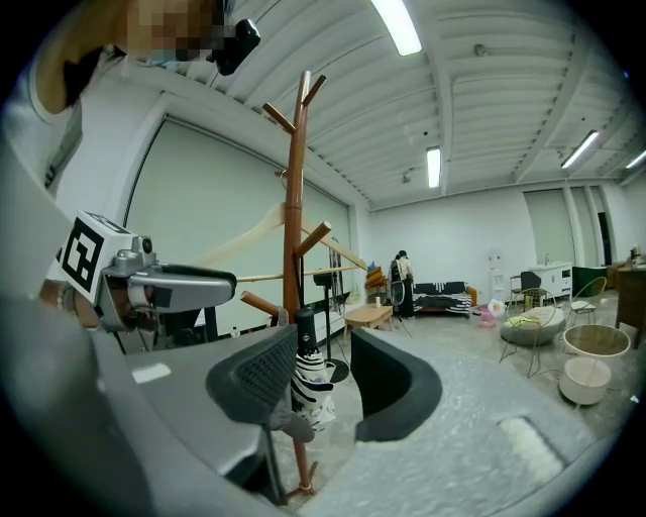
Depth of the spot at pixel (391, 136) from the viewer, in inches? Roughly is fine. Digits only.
68
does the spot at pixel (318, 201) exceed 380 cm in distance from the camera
no
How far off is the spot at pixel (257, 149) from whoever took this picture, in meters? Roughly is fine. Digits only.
1.59
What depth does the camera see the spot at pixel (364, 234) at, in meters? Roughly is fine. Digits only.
3.53
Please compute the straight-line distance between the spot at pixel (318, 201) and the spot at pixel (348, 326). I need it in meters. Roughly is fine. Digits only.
2.05
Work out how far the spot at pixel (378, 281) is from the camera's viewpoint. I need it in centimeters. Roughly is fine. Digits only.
330
